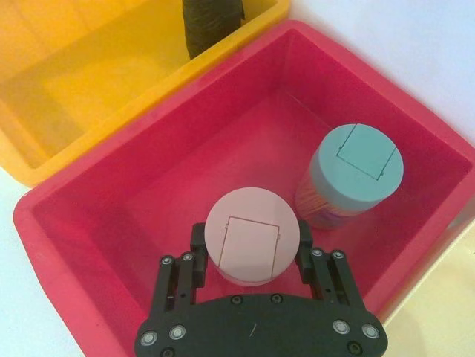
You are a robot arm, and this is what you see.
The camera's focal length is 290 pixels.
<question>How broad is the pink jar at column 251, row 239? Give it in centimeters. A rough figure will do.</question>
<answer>5 cm.</answer>
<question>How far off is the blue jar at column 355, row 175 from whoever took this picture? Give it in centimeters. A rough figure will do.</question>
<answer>16 cm.</answer>
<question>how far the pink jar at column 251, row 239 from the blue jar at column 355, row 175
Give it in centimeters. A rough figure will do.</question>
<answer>7 cm.</answer>
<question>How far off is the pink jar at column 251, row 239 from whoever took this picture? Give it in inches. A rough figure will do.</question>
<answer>6 in.</answer>
